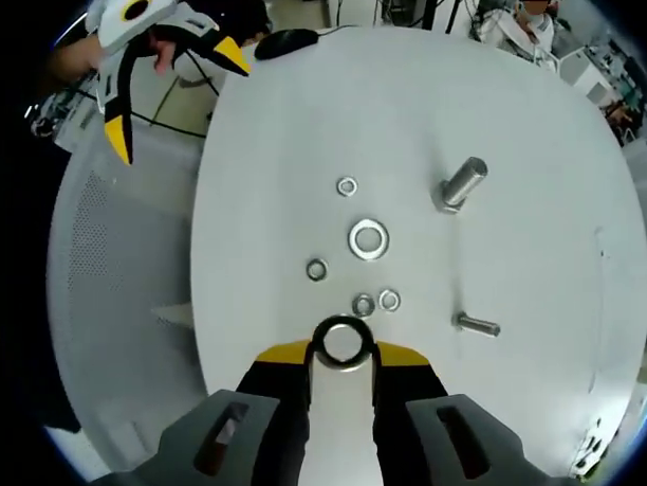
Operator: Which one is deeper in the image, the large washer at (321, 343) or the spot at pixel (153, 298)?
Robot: spot at pixel (153, 298)
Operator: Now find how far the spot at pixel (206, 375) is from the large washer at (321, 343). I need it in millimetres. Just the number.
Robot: 158
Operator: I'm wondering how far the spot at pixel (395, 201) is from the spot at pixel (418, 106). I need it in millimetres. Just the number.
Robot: 134
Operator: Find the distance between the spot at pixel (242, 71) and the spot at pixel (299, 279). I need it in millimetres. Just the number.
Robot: 201
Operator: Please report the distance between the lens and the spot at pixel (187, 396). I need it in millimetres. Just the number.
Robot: 178
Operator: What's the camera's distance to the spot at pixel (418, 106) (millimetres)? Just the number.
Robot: 213
